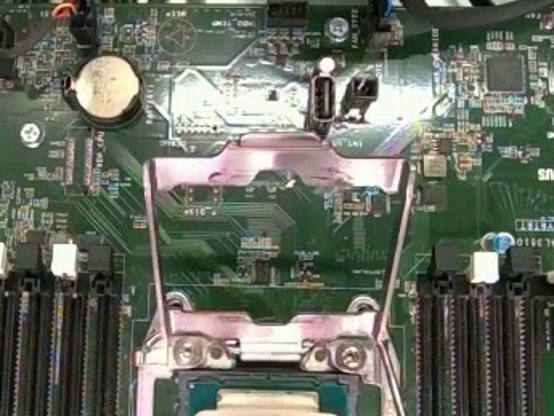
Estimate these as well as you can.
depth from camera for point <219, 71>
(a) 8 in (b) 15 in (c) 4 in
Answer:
(a)
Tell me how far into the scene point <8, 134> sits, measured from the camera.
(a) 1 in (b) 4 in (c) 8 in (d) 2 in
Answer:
(c)
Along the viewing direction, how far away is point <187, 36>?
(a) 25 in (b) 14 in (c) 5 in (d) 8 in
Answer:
(d)
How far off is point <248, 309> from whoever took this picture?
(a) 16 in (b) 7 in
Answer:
(b)
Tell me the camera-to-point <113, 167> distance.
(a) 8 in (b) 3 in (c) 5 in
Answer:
(a)
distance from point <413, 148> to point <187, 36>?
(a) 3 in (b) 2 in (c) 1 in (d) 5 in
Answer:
(a)
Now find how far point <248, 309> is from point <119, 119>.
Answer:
3 in
